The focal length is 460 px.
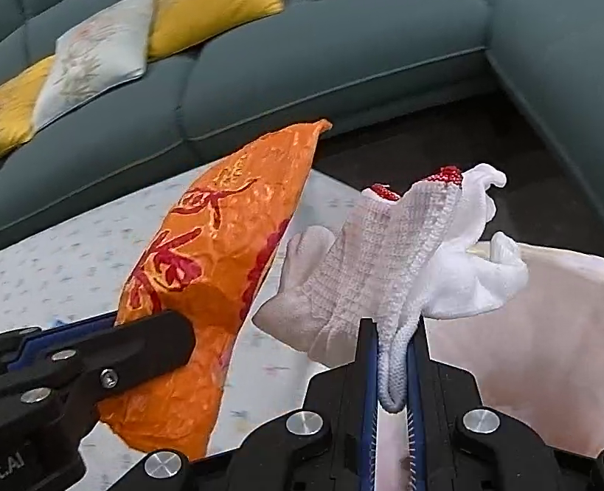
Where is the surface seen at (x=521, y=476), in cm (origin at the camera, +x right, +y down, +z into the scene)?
(3.3, 3.8, 6.0)

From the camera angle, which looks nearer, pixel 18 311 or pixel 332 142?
pixel 18 311

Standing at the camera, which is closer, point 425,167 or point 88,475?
point 88,475

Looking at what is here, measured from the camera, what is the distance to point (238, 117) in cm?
92.8

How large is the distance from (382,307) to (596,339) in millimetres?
278

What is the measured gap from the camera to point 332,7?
932 millimetres

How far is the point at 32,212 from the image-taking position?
1.05m

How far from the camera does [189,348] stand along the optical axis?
0.14 m

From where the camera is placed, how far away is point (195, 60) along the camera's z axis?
1089 millimetres

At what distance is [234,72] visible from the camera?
36.52 inches

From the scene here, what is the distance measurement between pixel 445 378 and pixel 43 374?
0.297ft

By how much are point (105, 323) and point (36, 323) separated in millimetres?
464

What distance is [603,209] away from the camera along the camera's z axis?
19.02 inches

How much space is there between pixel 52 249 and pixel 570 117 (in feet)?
2.51

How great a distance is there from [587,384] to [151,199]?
21.37 inches

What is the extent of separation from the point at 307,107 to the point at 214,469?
35.45 inches

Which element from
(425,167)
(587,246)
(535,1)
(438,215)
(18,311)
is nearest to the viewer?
(438,215)

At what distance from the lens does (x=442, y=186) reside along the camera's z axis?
0.346 feet

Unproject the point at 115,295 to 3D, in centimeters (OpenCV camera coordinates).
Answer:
(-20.9, 5.6, 47.8)

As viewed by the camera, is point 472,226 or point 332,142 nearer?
point 472,226

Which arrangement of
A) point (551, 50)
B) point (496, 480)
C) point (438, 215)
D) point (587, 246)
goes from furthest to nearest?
1. point (587, 246)
2. point (551, 50)
3. point (438, 215)
4. point (496, 480)

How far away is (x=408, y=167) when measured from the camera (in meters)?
1.11

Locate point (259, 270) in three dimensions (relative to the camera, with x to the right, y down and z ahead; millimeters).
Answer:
(-14, 8, 153)
